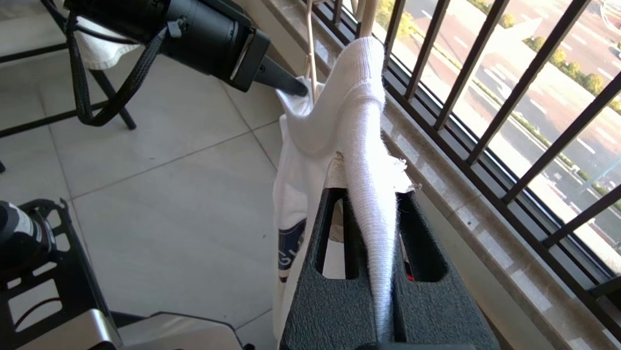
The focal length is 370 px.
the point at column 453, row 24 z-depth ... 86.8 centimeters
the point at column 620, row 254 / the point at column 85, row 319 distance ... 98.6 centimeters
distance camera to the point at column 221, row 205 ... 119.3 centimeters
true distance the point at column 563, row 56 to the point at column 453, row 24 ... 28.2 centimeters
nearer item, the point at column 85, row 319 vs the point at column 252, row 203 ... the point at column 85, row 319
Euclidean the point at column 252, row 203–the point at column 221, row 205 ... 9.6 centimeters
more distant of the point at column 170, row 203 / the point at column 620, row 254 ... the point at column 170, row 203
